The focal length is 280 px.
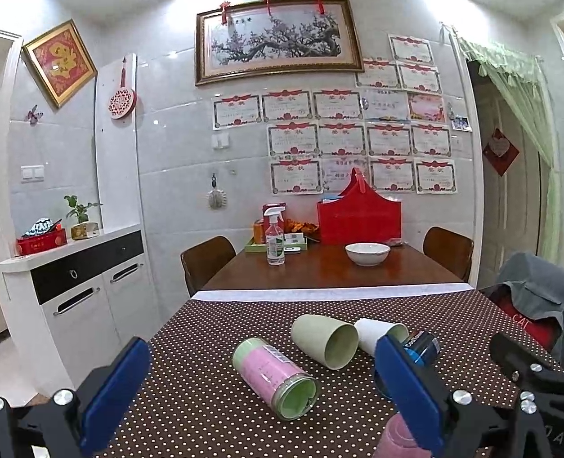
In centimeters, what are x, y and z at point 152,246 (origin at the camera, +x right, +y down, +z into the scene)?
(-83.9, 9.7, 167.0)

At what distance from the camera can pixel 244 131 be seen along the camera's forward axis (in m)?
1.515

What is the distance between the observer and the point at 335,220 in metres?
1.364

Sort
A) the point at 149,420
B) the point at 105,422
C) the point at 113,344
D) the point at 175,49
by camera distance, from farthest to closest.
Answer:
the point at 175,49, the point at 113,344, the point at 149,420, the point at 105,422

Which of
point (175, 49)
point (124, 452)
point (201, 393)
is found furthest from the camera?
point (175, 49)

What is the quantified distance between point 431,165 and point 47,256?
79.33 inches

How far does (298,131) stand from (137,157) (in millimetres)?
1018

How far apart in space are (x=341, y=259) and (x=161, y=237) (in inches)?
45.34

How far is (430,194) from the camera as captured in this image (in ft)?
4.844

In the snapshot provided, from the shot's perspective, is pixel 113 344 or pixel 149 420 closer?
pixel 149 420

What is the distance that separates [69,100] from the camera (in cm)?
125.3

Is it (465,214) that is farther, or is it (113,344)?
(465,214)

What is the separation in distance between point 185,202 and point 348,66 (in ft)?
4.146

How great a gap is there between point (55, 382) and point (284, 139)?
1.789 metres

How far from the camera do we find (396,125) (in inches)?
56.49

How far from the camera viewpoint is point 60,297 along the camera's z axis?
89.3 centimetres

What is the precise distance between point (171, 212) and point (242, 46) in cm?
112.8

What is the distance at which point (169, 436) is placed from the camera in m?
0.270

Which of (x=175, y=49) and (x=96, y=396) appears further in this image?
(x=175, y=49)

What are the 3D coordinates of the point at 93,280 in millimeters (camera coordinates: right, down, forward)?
(-937, 235, 1135)

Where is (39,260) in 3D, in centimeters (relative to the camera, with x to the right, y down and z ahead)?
(-97.7, 9.6, 80.3)

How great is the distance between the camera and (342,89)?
4.687ft

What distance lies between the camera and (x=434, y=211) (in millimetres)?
1489
